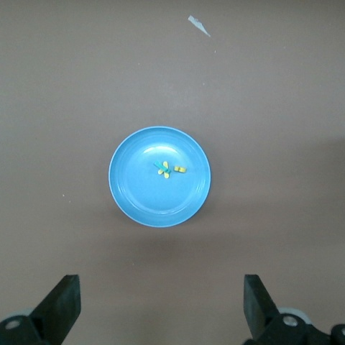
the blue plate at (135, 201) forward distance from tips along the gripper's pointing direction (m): 0.395
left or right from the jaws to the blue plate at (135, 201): left
